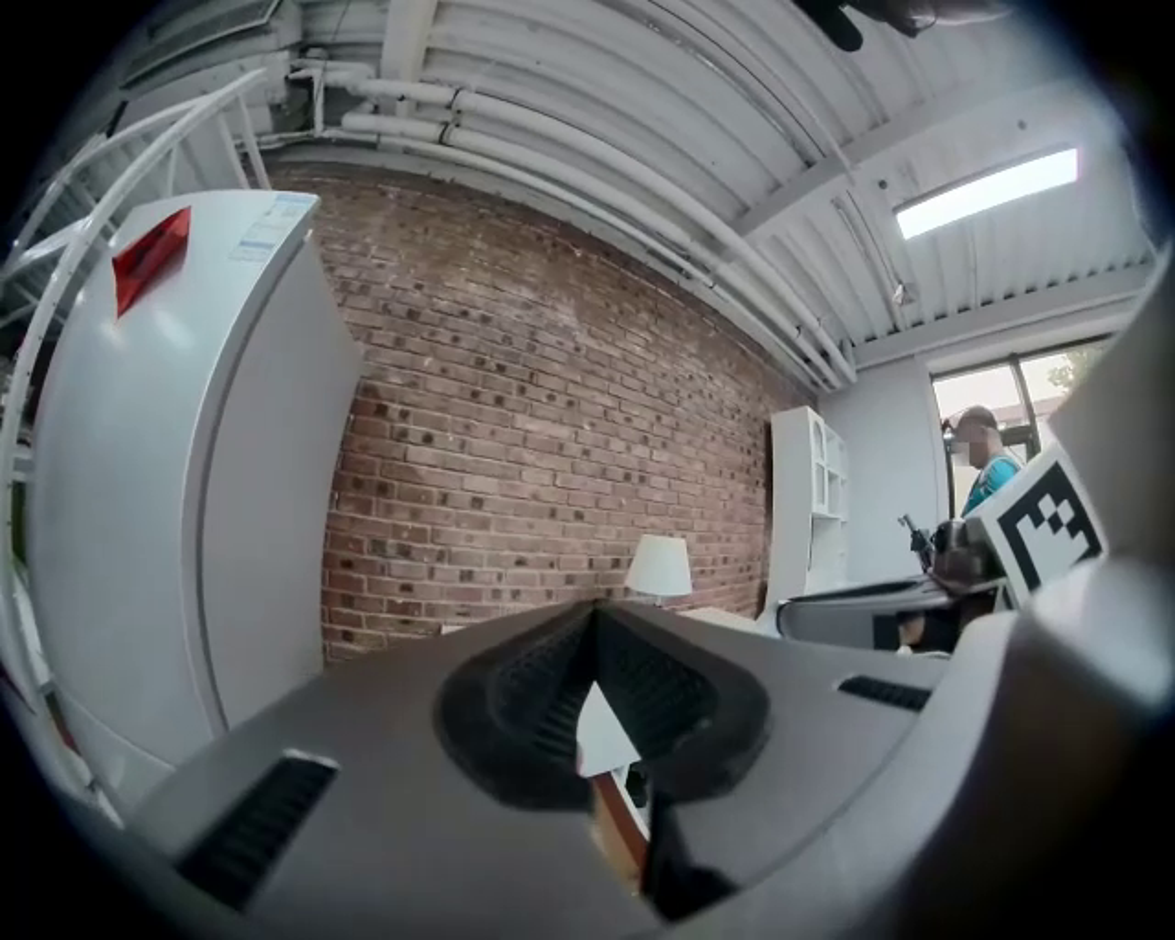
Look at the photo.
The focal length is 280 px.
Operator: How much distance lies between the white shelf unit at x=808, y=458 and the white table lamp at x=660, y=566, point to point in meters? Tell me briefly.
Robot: Roughly 1.274 m in a straight line.
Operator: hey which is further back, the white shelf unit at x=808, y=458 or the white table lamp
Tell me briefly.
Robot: Farther: the white shelf unit
